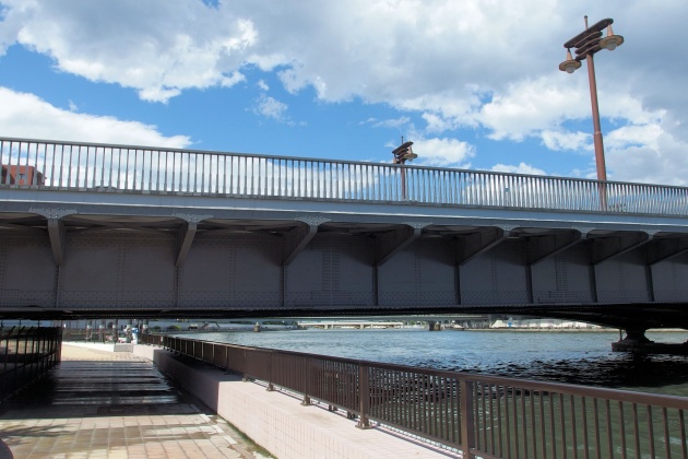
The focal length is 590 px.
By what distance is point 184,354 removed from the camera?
26.3 meters

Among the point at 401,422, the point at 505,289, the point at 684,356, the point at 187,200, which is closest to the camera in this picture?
the point at 401,422

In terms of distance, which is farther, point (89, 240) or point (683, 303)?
point (683, 303)

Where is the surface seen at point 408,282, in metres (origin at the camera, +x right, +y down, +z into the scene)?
(1.84, 1.50, 16.58)

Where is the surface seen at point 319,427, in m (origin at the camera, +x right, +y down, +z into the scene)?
(-0.32, 2.62, 7.74)

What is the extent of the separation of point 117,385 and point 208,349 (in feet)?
13.2

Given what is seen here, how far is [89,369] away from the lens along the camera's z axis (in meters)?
28.6

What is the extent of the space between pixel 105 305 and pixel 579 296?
45.6ft

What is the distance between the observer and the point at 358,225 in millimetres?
14695

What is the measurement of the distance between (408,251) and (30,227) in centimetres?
968

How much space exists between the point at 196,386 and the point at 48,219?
24.2 ft

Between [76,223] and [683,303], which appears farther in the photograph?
[683,303]

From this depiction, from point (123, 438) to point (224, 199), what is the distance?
18.2ft

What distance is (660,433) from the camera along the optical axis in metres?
13.9

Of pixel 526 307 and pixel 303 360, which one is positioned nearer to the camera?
pixel 303 360

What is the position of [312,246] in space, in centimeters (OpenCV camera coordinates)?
(-84, 46, 1584)

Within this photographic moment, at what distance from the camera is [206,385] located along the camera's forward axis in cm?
1553

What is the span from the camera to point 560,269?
18297 millimetres

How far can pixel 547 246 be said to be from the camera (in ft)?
57.7

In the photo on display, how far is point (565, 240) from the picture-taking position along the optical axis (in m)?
16.9

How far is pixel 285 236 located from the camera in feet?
51.4

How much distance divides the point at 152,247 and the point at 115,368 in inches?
691

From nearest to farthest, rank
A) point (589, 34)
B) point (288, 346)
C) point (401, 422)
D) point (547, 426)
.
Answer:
point (401, 422), point (547, 426), point (589, 34), point (288, 346)
